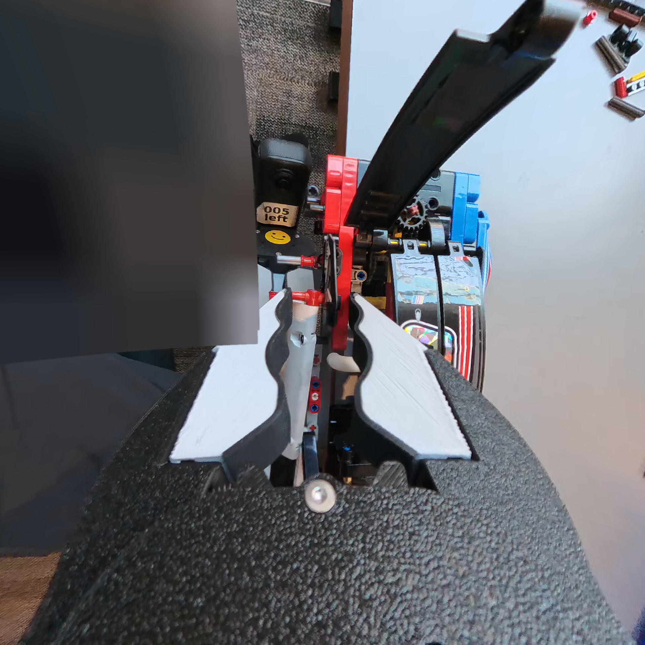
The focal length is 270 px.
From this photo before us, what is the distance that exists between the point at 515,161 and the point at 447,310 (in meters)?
0.165

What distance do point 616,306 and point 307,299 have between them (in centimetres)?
28.4

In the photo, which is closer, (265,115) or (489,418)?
(489,418)

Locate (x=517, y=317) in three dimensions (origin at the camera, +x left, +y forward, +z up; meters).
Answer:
(-0.161, 0.224, 0.004)

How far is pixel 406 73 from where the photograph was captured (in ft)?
0.616

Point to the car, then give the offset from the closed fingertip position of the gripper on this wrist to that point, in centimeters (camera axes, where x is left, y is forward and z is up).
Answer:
[454, 296], offset (-6.7, -1.6, -0.1)

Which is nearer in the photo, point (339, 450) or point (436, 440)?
point (436, 440)

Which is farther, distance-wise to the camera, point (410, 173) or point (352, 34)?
point (352, 34)

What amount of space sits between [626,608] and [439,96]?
49.8cm

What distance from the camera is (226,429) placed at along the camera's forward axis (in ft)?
0.223

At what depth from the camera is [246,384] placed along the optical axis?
0.265 feet

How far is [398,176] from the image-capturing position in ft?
0.337

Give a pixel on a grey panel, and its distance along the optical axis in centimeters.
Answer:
[300, 366], 14.9 centimeters

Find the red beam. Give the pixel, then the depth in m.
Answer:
[343, 279], 0.144 m

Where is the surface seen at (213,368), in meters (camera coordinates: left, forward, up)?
(0.035, 0.087, -0.015)

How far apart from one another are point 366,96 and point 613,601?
0.519 metres

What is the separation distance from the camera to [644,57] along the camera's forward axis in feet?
0.716

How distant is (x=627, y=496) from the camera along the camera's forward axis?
26.4 cm

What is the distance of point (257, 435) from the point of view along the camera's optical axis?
6.6 centimetres

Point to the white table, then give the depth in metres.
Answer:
[558,349], 0.234 metres

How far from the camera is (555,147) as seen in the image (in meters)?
0.213
